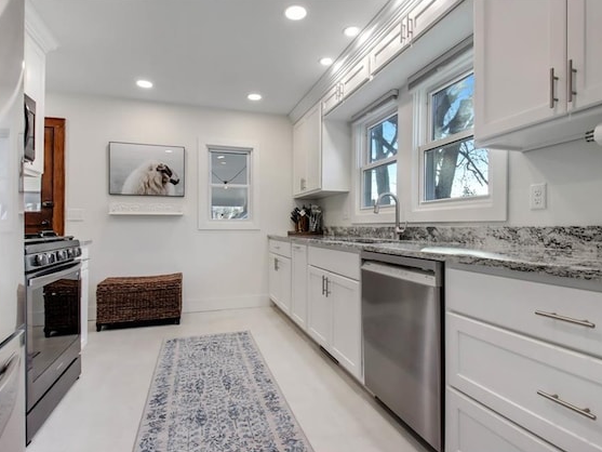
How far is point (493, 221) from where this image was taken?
1852mm

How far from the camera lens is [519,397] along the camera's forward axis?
1070 mm

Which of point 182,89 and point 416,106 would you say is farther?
point 182,89

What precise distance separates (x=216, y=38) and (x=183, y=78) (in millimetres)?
866

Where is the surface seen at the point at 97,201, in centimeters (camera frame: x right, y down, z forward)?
(-231, -28, 365)

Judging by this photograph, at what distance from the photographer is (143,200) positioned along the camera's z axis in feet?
12.4

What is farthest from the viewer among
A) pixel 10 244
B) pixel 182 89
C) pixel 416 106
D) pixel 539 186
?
pixel 182 89

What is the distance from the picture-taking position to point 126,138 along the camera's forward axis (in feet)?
12.3

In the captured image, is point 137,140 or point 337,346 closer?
point 337,346

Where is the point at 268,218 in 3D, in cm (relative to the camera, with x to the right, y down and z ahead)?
(-43, -9, 432)

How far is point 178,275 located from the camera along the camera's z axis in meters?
3.72

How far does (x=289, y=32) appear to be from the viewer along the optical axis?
2490mm

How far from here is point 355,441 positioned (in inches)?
62.7

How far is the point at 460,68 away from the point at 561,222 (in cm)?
118

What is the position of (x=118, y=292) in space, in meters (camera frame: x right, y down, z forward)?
(-1.86, 0.68, 3.28)

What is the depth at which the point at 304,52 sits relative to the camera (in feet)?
9.11

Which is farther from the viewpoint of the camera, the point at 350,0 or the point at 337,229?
the point at 337,229

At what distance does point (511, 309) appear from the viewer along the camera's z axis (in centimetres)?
109

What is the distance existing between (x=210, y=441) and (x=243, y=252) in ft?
8.96

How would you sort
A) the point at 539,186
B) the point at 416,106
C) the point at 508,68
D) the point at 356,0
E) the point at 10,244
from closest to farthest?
the point at 10,244
the point at 508,68
the point at 539,186
the point at 356,0
the point at 416,106

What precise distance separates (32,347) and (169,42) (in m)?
2.33

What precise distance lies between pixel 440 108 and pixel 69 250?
2745 millimetres

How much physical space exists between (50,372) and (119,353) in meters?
0.94
